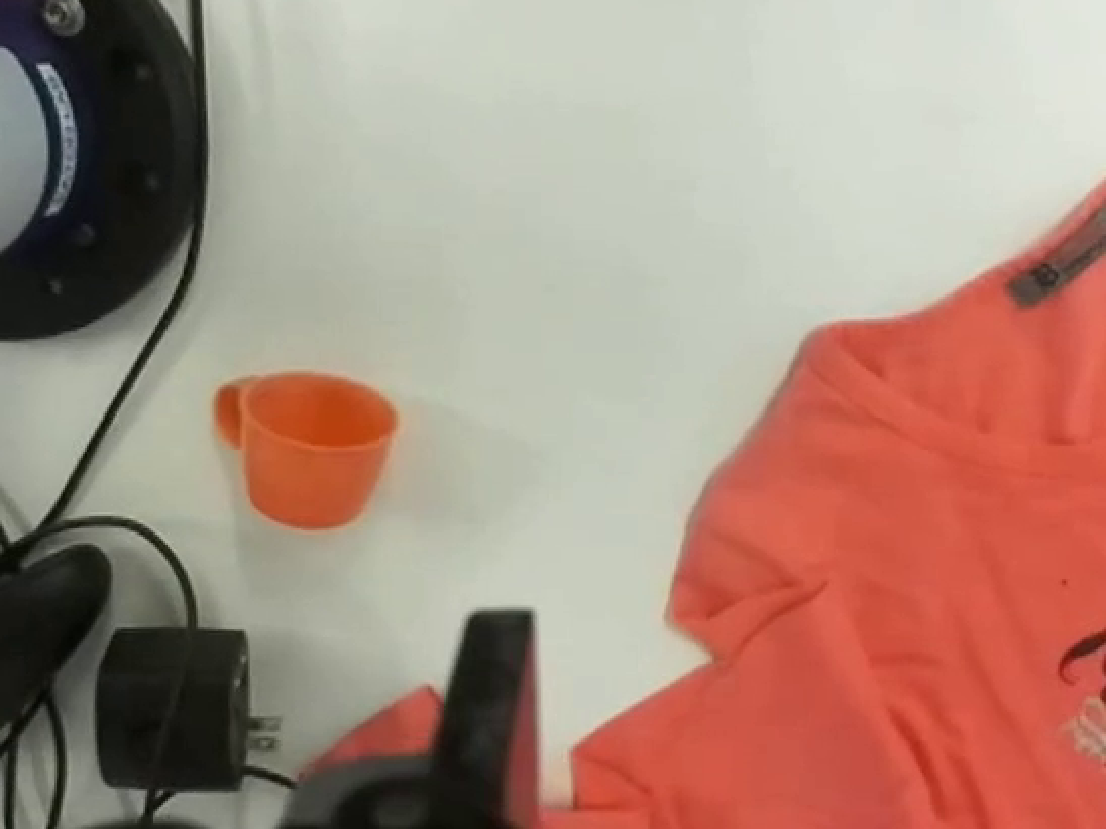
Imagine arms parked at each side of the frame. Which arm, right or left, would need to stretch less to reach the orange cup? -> left
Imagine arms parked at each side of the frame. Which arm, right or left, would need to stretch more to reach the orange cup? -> right
